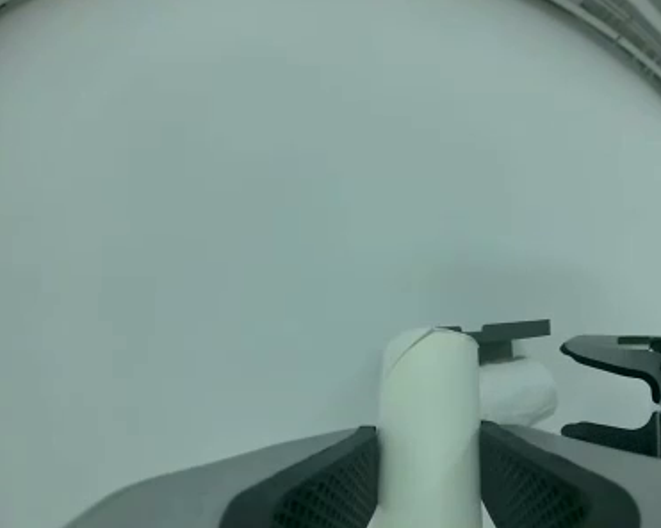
Question: Find the distance between the holder seen at (512,336) and the surface at (617,177). Tell me briefly.
Answer: That's roughly 0.687 m.

Question: How far away from the viewer does the holder seen at (512,336) sit? Tell me briefly.
Answer: About 0.246 m.

Question: Let me check the distance from the surface at (426,63) to the surface at (220,165). Tell me briefly.
Answer: About 0.471 m, straight-line.

Question: Less than 0.6 m from the camera: is that where the surface at (307,280) is?
Answer: yes

Question: Where along the depth axis is the surface at (339,298), counting from the camera? Tell me briefly.
Answer: The depth is 0.348 m.

Question: What's the camera depth reading for the surface at (309,231)? Tell me briefly.
Answer: Somewhere near 0.374 m.

